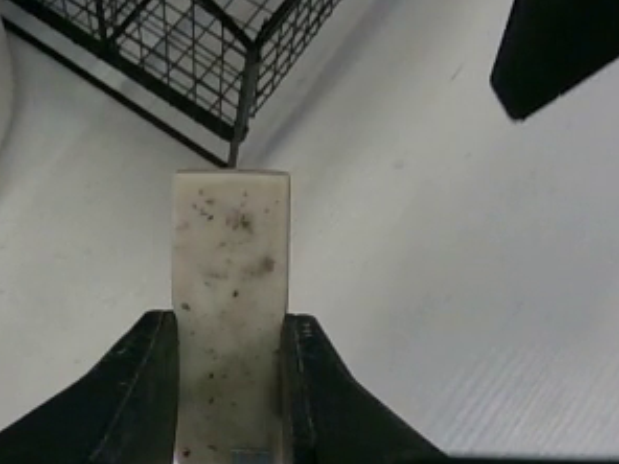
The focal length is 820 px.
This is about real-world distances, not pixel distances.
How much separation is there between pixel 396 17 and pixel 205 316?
324 mm

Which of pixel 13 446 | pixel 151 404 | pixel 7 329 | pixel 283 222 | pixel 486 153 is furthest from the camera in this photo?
pixel 486 153

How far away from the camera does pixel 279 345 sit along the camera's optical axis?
14.2cm

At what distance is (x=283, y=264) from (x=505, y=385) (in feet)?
0.857

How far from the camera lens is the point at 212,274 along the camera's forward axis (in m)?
0.141

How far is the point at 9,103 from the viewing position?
0.349 metres

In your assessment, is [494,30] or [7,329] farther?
[494,30]

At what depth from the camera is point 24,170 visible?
1.226ft

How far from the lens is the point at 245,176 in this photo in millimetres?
141

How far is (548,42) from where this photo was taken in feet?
0.612

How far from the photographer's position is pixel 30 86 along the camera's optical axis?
38.9 centimetres

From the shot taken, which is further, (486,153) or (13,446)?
(486,153)

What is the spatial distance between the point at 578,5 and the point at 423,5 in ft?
0.867

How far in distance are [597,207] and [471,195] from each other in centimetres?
6.4

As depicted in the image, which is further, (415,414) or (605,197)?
(605,197)

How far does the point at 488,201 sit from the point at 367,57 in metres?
0.096

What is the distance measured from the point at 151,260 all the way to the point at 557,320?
19.1 centimetres

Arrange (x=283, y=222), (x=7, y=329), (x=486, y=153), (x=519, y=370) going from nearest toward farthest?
(x=283, y=222), (x=7, y=329), (x=519, y=370), (x=486, y=153)

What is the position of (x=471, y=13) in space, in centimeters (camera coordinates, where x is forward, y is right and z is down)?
(44.1, 8.6, -11.6)

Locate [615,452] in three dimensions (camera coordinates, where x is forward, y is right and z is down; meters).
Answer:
(0.374, 0.138, 0.099)

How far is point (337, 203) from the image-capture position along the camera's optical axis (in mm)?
393

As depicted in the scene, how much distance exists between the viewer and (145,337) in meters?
0.129

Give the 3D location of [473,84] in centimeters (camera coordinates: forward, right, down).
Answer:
(42.6, 8.4, -7.6)
